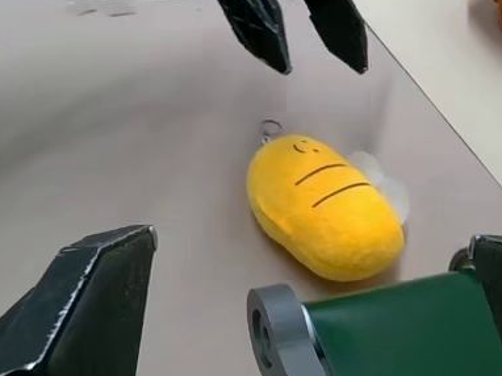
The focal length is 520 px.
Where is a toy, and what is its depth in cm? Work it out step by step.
Location: (326, 205)
Edge pixels: (254, 155), (392, 266)
Apparent span = sqrt((392 - 254)^2 + (266 - 155)^2) = 177 px
Real span ≈ 9.9 cm
Distance from the camera = focal length * real span / apparent span = 520 * 9.9 / 177 = 29.1 cm
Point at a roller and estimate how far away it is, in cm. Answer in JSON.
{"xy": [288, 362], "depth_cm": 17.9}
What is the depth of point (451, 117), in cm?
43.0
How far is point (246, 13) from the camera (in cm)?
25.5
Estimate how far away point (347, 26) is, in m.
0.314
